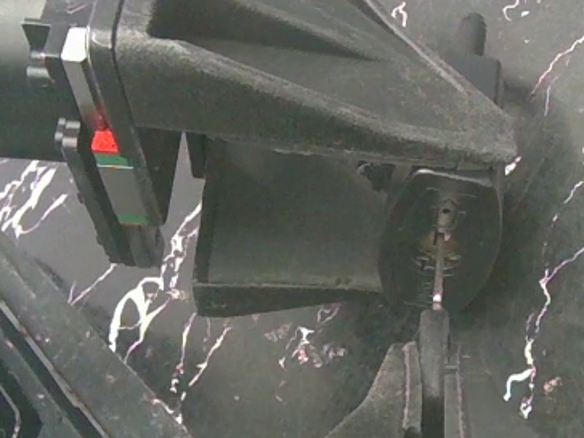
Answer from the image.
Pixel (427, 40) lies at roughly 10 inches from the camera.
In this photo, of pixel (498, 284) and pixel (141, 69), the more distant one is pixel (498, 284).
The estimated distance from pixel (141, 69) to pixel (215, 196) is 3 inches.
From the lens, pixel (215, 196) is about 8 inches away.
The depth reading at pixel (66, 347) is 13 inches.
